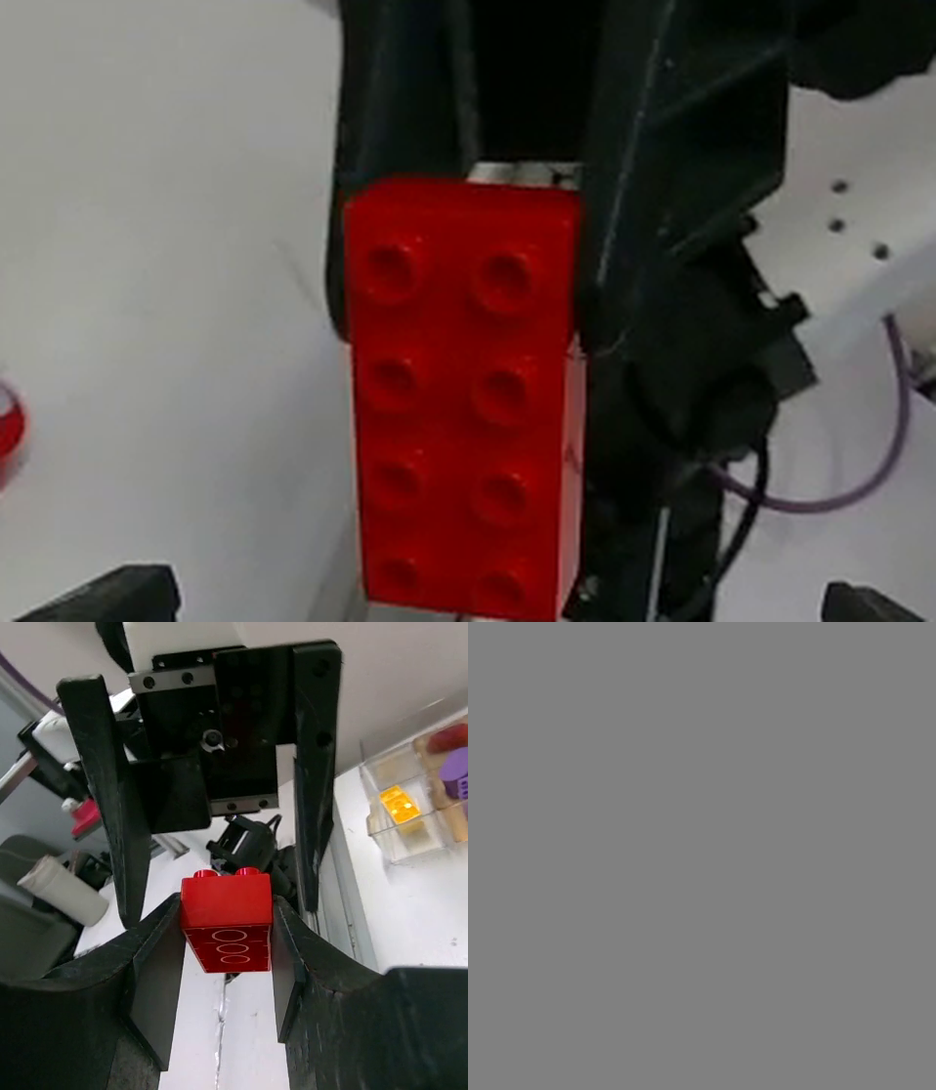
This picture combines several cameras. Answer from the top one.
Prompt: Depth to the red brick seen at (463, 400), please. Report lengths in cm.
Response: about 17 cm

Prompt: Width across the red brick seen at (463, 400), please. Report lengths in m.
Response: about 0.03 m

